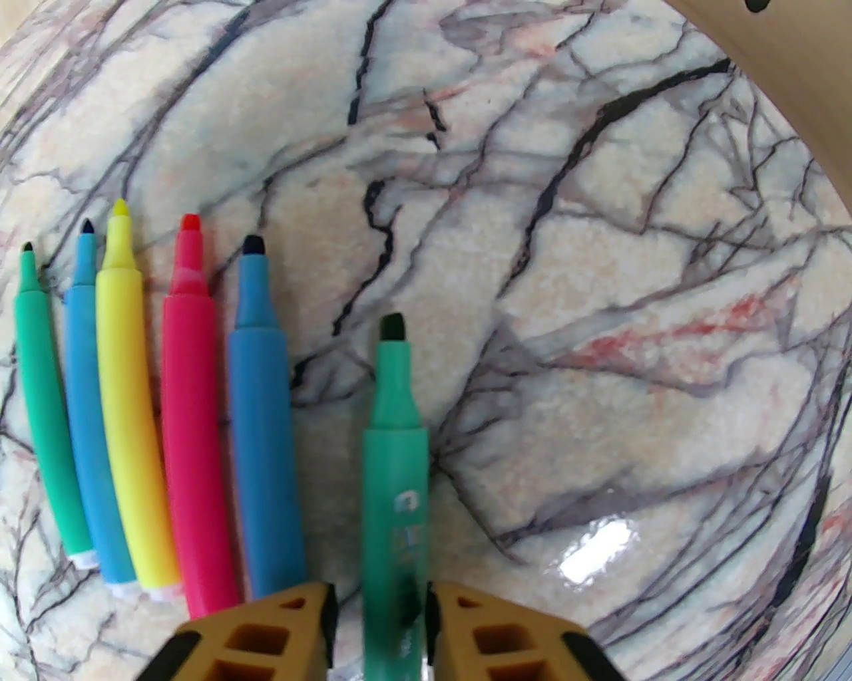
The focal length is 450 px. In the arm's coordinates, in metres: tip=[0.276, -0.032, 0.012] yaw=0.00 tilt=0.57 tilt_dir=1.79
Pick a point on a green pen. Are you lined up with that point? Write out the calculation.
Green pen: pixel (36, 351)
Going straight down, the gripper lands at: (394, 566)
Offset right in the picture ≈ -0.123 m
Offset up in the picture ≈ 0.050 m
Picture right, in the arm's axes = (cos(yaw), sin(yaw)) = (cos(0.00), sin(0.00)) = (1.000, 0.000)
Picture up, in the arm's axes = (-sin(yaw), cos(yaw)) = (0.000, 1.000)
Move = offset right × picture right + offset up × picture up = -0.123 × (1.000, 0.000) + 0.050 × (0.000, 1.000) = (-0.123, 0.050) m
Goal = tip + move = (0.276, -0.032) + (-0.123, 0.050) = (0.153, 0.018) m
Distance to move = √((-0.123)² + 0.050²) = 0.133 m
Lined up (within 0.02 m)? 0.133 ≥ 0.02, so no
